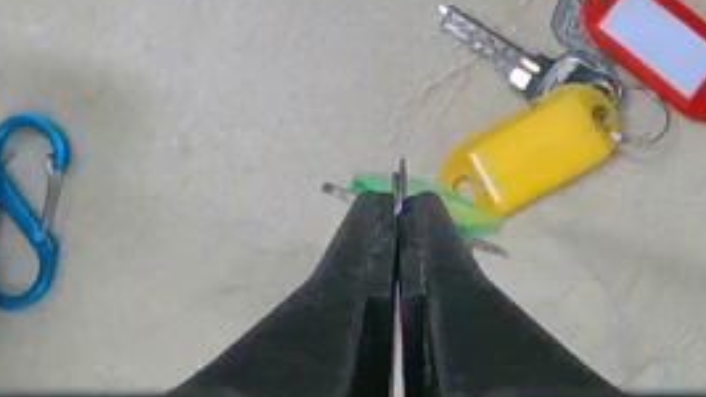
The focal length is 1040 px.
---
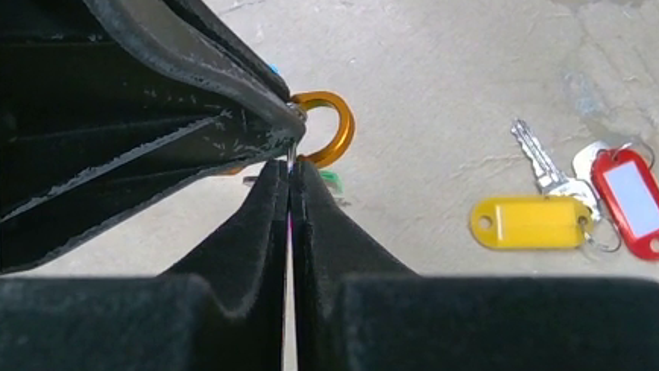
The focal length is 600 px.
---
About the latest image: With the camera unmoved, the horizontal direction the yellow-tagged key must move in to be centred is left.
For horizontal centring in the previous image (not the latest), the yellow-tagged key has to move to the left.
